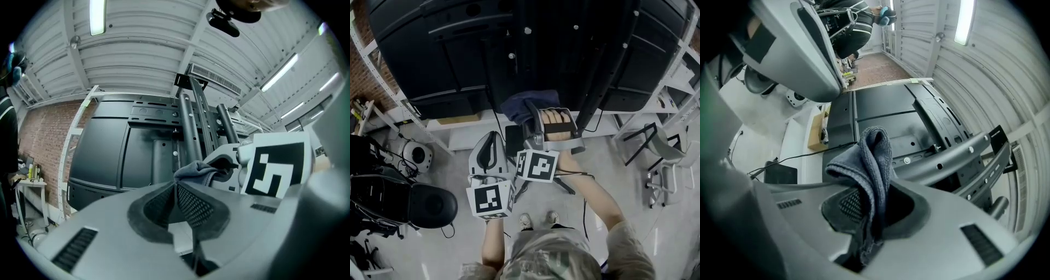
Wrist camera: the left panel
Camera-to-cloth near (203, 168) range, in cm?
About 15.3 centimeters
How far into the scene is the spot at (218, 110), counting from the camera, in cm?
About 39.5 centimeters
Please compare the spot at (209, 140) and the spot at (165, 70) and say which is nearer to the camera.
The spot at (209, 140)
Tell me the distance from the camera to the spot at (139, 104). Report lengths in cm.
About 32.0 centimeters
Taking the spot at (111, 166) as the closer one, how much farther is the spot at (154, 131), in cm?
About 10.6 centimeters
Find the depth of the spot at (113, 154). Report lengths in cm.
About 28.9 centimeters
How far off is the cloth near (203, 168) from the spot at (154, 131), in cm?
About 28.2 centimeters
